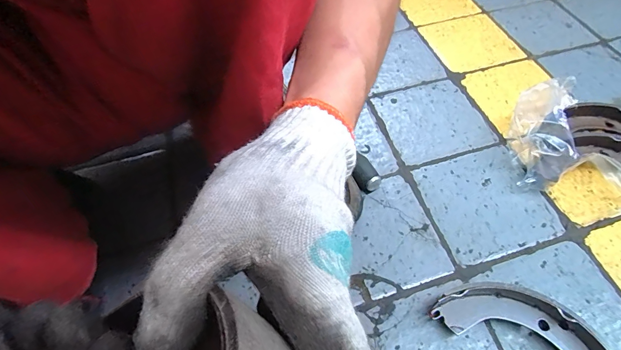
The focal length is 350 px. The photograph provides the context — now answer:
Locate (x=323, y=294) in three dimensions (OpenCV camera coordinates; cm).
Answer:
(0.6, 4.9, 13.9)

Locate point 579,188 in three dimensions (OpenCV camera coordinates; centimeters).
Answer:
(34.9, 1.8, 42.3)

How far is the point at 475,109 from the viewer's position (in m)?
0.525

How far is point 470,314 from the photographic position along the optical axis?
1.068 feet

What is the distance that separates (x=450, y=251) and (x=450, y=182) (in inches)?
3.93

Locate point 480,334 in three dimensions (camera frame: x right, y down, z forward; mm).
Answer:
(173, 163, 335)

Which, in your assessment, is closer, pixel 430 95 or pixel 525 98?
pixel 525 98

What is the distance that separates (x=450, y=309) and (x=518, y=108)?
0.271m

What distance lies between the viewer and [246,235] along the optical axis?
15.1cm

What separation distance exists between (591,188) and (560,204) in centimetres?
5.1

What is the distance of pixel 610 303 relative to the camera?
0.340 metres

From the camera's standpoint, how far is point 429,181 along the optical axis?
0.452 m

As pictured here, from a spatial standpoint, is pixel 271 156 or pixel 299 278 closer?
pixel 299 278

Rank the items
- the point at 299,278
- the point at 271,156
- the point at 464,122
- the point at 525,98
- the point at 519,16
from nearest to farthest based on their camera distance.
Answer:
the point at 299,278 → the point at 271,156 → the point at 525,98 → the point at 464,122 → the point at 519,16

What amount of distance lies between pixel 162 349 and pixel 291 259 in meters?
0.062

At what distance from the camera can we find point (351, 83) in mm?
224

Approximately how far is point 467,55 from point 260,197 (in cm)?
57.0

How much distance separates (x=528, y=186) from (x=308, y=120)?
0.366 metres

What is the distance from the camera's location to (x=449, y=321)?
326 millimetres

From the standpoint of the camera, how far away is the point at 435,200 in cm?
43.4

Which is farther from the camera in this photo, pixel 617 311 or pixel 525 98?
pixel 525 98

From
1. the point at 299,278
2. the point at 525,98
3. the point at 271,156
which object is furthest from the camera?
the point at 525,98

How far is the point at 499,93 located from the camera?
537 millimetres
